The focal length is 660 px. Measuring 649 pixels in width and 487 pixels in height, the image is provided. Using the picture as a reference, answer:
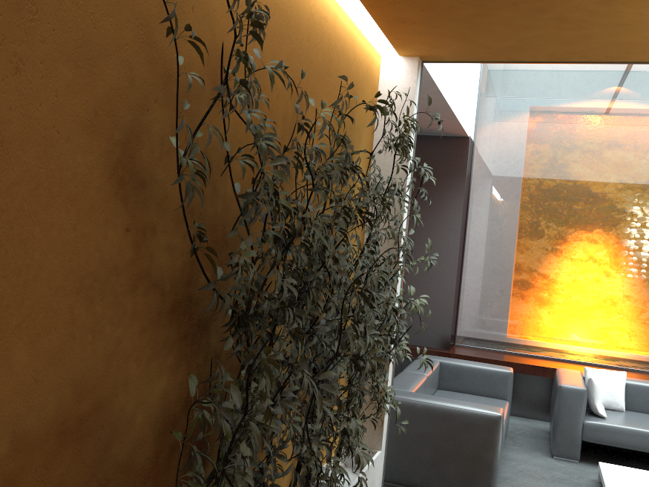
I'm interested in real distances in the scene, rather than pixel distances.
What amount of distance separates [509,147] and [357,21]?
2439 millimetres

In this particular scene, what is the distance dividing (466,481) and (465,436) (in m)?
0.32

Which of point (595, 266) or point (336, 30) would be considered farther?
point (595, 266)

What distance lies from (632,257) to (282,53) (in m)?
5.76

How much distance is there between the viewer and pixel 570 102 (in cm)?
745

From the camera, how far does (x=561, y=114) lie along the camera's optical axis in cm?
749

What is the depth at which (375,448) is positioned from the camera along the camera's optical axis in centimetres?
436

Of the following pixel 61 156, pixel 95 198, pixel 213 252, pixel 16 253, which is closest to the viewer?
pixel 16 253

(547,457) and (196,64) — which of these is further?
(547,457)

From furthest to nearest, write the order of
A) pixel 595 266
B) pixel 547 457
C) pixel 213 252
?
pixel 595 266
pixel 547 457
pixel 213 252

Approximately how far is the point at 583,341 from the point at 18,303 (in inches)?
274

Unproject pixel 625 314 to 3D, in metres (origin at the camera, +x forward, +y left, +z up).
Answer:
(7.25, -3.30, -0.78)

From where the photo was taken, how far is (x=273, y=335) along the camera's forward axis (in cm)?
235

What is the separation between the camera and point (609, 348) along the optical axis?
7.30m

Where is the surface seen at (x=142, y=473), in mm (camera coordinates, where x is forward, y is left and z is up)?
(2055, 573, -721)

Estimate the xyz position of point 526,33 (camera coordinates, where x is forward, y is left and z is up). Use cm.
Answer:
(367, -112, 116)

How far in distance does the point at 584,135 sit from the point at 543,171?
582mm

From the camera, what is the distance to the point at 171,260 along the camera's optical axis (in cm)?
211

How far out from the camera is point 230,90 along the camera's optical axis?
206 centimetres

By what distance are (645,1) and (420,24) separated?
1134 mm

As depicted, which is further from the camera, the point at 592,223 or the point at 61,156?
the point at 592,223

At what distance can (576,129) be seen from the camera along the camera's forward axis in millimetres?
7432

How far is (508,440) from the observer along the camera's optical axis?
6.23 m
